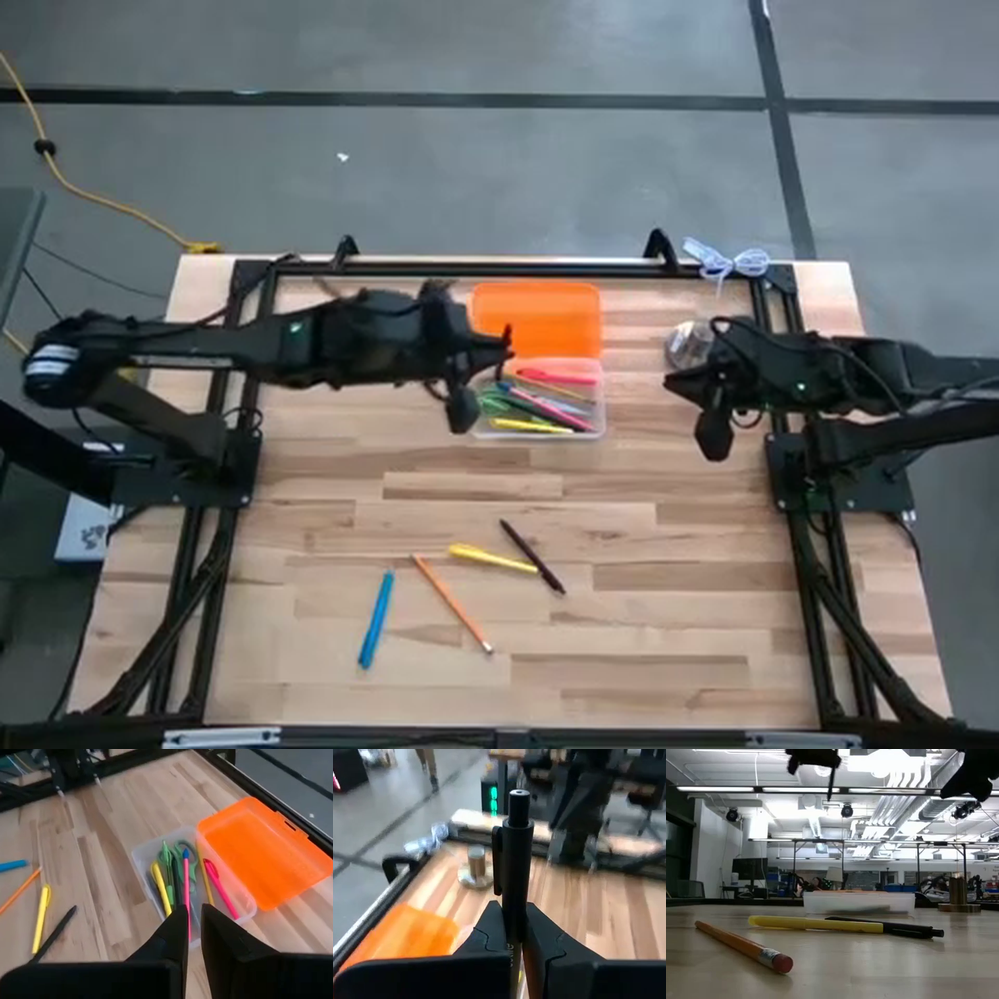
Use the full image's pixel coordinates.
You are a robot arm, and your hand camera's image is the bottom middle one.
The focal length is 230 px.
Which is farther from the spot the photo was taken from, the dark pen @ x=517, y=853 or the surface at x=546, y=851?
That's the surface at x=546, y=851.
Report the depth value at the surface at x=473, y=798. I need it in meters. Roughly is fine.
Depth: 2.92 meters.
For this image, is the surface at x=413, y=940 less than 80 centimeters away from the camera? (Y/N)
Y.
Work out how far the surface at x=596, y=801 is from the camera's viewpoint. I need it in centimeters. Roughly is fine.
Approximately 29 centimeters.
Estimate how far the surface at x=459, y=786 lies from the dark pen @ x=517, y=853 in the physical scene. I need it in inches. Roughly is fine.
Around 133 inches, point to point.
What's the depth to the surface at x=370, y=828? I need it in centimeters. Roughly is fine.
Depth: 234 centimeters.
